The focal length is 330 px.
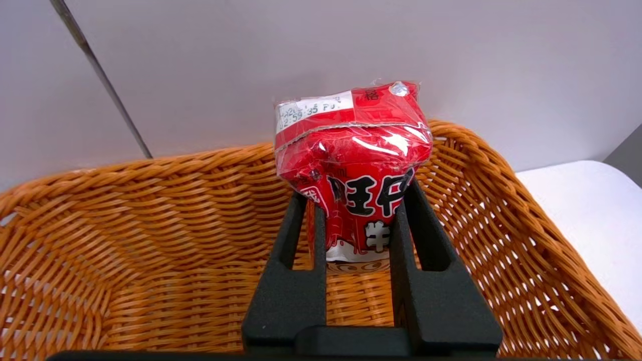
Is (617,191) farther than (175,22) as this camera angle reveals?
Yes

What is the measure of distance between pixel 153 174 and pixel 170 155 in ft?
0.051

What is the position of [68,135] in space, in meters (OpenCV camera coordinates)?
(-0.137, -0.025, 0.174)

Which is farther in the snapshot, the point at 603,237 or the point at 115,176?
the point at 603,237

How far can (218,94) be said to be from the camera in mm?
176

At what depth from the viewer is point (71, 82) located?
0.153m

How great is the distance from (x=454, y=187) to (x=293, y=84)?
4.85 inches

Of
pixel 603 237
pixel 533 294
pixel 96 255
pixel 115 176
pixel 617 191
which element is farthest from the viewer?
pixel 617 191

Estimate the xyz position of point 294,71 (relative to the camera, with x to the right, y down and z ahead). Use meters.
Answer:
(-0.015, -0.060, 0.176)

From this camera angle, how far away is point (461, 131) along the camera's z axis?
0.695 ft

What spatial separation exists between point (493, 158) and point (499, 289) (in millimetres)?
76

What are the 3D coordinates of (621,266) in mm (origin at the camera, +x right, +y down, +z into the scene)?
(230, 65, 249)

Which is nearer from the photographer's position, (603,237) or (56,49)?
(56,49)

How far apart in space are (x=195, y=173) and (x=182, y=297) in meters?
0.089

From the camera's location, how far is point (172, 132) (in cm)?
18.7

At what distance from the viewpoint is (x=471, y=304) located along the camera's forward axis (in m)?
0.070

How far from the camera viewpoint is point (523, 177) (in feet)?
1.006

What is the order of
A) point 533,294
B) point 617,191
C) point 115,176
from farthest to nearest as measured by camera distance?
1. point 617,191
2. point 115,176
3. point 533,294

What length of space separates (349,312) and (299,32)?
0.570 feet

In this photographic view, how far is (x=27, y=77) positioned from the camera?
0.147 meters

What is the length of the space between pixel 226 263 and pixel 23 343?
0.111 m

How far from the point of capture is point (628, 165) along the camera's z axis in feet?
1.033

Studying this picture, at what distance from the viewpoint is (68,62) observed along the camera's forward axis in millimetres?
146
